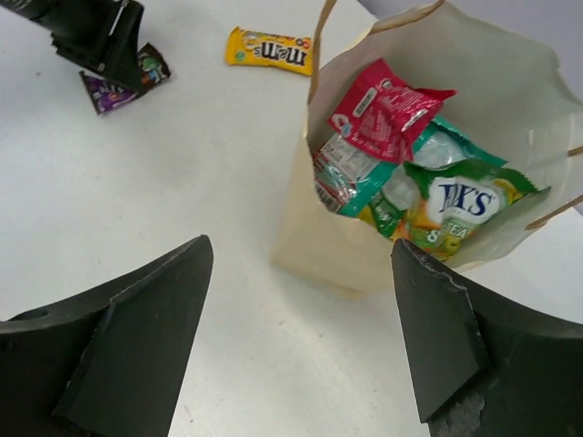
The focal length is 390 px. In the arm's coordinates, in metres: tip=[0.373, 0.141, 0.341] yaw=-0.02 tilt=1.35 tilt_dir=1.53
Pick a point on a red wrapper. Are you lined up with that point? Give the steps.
Red wrapper: at (382, 114)
Where the gripper would land if lowered straight down: (282, 346)
Error right in the picture ≈ 0.069 m
Error up in the picture ≈ 0.156 m
Picture right, in the arm's axes = (cos(yaw), sin(yaw)) = (cos(-0.02), sin(-0.02)) = (1.000, -0.020)
Picture up, in the arm's axes = (-sin(yaw), cos(yaw)) = (0.020, 1.000)
Move = error right · picture right + error up · picture up = 0.069 · (1.000, -0.020) + 0.156 · (0.020, 1.000) = (0.072, 0.155) m
Goal = tip + move = (0.373, 0.141) + (0.072, 0.155) = (0.445, 0.296) m
Length of the move = √(0.072² + 0.155²) = 0.171 m
Lined up (within 0.02 m)? 0.171 ≥ 0.02, so no
